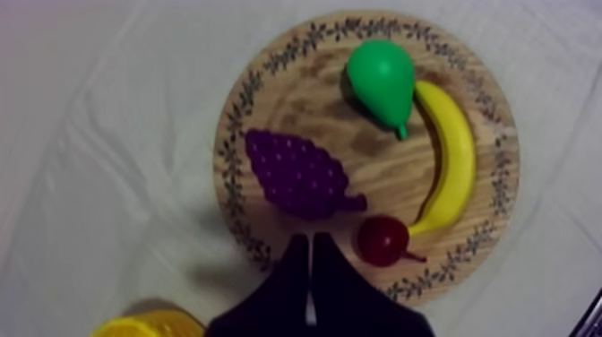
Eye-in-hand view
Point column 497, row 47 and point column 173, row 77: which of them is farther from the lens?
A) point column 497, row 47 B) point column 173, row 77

B)

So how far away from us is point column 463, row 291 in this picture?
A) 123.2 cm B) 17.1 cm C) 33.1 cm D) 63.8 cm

C)

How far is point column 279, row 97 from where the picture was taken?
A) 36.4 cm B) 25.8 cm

A)

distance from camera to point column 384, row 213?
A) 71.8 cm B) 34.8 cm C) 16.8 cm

B)

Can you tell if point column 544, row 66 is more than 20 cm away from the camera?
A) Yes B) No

A)

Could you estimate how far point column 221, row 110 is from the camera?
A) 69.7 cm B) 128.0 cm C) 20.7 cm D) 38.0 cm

D)

